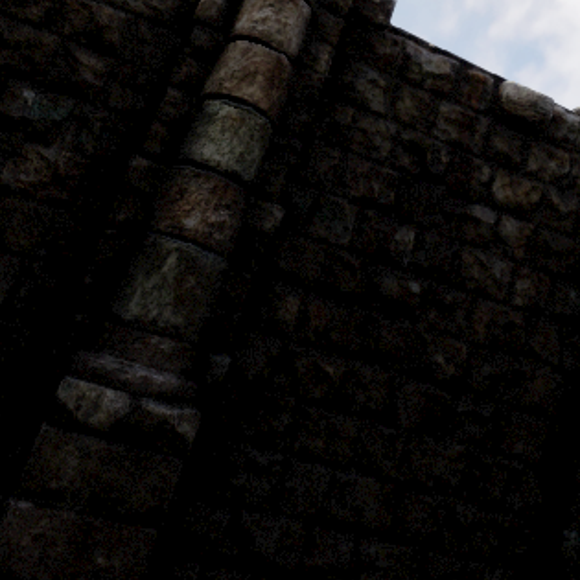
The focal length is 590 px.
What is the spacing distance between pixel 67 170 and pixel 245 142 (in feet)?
5.05

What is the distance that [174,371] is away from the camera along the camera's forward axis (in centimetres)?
451

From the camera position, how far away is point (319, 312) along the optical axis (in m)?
5.52

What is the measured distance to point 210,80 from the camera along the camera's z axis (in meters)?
4.86

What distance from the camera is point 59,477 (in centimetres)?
402

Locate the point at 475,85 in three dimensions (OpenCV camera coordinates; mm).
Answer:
(1992, -2220, 6157)

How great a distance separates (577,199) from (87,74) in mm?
5245

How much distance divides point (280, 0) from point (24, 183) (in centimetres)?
269

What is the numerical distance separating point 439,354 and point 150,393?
2903 mm

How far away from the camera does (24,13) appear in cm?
474

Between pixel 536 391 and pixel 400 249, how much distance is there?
2.02 m

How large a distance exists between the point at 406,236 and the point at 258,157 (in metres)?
1.81

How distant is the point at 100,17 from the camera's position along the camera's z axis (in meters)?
4.94

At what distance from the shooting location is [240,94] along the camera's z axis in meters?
4.70

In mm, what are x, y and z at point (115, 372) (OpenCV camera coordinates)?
(-1244, 557, 4242)

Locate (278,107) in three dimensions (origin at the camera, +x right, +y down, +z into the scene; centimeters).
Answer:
(-11, -160, 495)

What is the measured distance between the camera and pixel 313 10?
5.20m

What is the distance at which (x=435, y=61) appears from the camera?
19.7 ft
